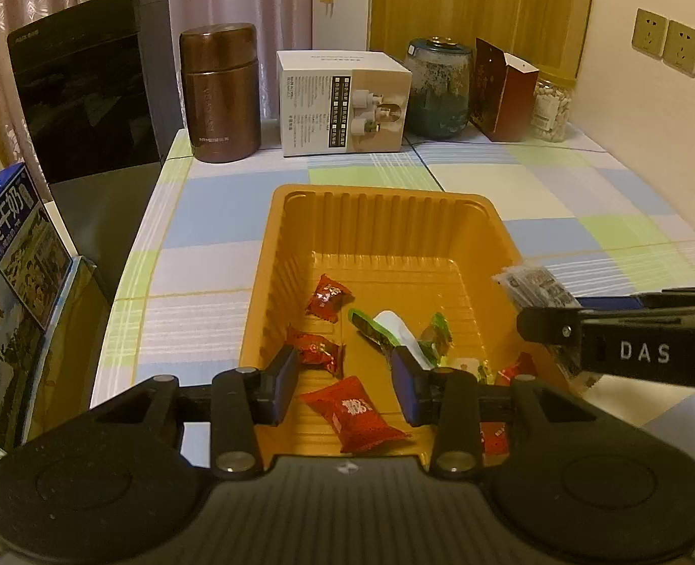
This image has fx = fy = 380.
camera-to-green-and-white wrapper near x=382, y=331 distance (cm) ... 27.8
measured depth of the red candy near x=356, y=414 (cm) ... 22.9
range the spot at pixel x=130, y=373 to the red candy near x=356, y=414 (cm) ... 18.7
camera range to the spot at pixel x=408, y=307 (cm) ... 33.7
